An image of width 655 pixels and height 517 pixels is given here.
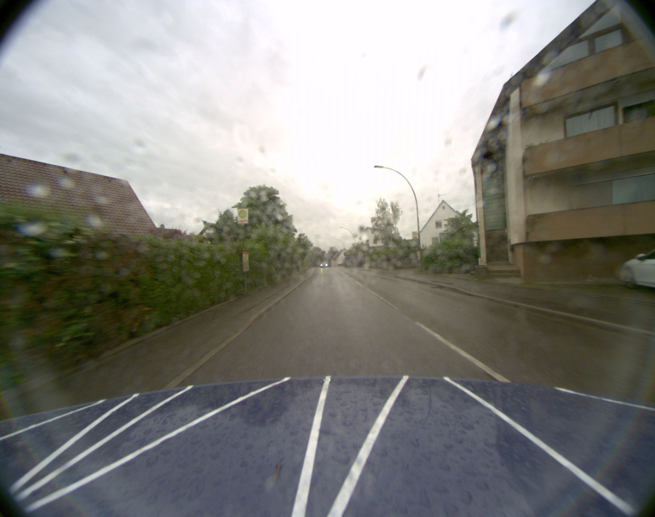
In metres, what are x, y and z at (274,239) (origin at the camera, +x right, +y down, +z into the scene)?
(-3.53, -1.38, 14.94)

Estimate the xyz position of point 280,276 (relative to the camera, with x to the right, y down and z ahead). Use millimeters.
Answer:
(-3469, 1111, 16640)

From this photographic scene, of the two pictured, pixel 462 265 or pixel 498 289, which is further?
pixel 462 265

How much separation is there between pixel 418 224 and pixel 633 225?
43.4 ft

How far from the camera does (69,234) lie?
329cm

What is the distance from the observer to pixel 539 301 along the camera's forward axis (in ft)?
24.3

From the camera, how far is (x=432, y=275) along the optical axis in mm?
17162

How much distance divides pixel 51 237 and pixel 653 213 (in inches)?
587

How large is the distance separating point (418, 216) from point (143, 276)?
20.4 metres

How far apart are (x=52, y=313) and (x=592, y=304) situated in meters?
11.5

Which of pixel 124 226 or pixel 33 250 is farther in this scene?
pixel 124 226

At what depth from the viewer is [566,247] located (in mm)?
9413

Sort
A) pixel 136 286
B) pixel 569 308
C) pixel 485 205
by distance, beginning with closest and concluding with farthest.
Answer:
pixel 136 286, pixel 569 308, pixel 485 205

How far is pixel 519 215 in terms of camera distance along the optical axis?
10.1 meters

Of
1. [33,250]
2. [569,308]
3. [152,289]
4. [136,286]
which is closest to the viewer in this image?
[33,250]

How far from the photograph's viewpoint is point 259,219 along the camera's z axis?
1062 inches

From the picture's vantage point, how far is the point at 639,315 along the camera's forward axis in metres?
5.27

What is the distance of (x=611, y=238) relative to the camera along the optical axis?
26.3 ft

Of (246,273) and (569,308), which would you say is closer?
(569,308)

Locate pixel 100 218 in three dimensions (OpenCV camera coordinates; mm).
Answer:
(-14119, -2633, 14198)

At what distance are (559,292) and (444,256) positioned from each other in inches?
370

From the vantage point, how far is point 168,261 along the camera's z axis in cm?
509

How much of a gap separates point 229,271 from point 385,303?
5.69 metres
